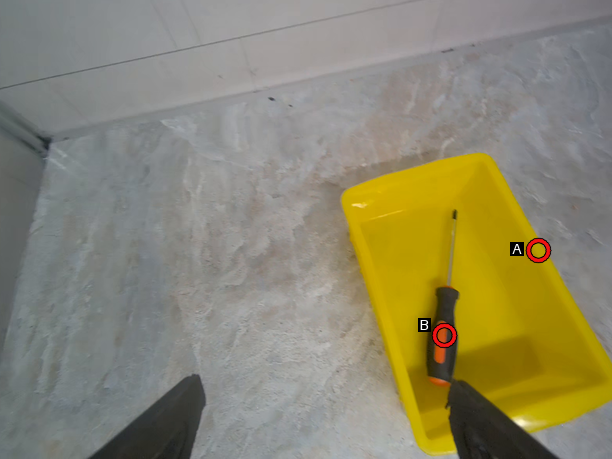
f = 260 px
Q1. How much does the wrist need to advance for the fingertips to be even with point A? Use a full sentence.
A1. The approach depth from the fingertips to point A is about 165 millimetres.

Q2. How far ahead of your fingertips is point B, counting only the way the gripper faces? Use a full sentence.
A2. Only counting the approach direction, point B is forward of the fingertip plane by 138 millimetres.

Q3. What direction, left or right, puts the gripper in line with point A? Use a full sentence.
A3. Relative to the gripper, point A is on the right.

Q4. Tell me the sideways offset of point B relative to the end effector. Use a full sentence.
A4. In the left-right direction, point B is displaced from the claw by 122 millimetres to the right.

